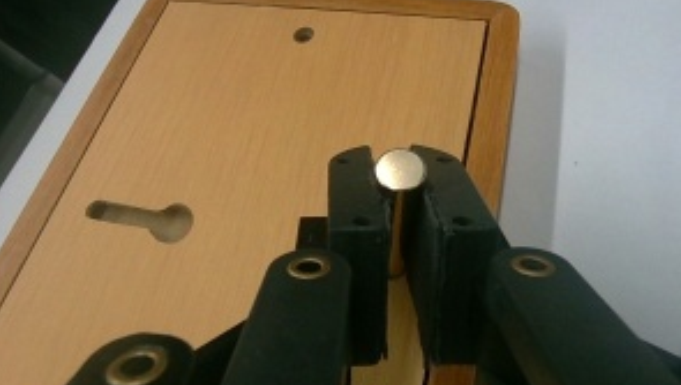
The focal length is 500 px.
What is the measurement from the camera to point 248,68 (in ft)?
0.54

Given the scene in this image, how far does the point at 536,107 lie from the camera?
0.15m

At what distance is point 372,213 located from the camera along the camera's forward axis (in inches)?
3.43

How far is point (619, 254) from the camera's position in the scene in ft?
0.37

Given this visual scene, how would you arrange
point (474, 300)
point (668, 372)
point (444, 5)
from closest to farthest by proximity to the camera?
1. point (668, 372)
2. point (474, 300)
3. point (444, 5)

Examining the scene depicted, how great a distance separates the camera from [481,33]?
0.15m

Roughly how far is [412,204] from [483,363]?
0.03 metres

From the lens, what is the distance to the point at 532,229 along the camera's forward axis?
12.8 centimetres

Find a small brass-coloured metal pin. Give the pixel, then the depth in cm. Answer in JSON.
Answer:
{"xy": [400, 171], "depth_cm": 9.8}

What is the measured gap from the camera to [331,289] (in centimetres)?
7.0

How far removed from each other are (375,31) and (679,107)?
8.9cm

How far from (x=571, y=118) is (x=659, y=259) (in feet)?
0.16

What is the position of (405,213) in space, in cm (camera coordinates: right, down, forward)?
(1.3, 0.4, 9.9)

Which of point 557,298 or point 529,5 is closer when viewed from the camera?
point 557,298

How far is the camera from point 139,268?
0.423ft

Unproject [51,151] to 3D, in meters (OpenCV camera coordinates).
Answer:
(-0.209, -0.030, 0.372)

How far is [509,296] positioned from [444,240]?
0.02 m

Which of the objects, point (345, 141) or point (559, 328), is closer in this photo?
point (559, 328)
